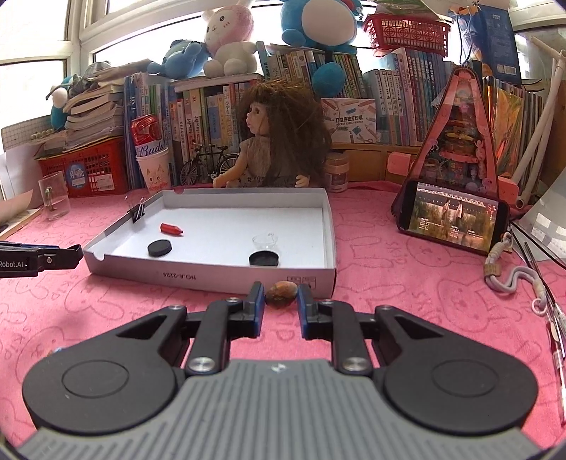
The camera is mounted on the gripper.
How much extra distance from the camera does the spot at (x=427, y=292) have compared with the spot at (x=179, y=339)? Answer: 15.9 cm
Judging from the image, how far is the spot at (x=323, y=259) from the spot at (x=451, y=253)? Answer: 17.8 cm
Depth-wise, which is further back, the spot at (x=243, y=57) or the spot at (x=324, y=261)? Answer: the spot at (x=243, y=57)
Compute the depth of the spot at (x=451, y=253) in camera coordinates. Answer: 29.6 cm
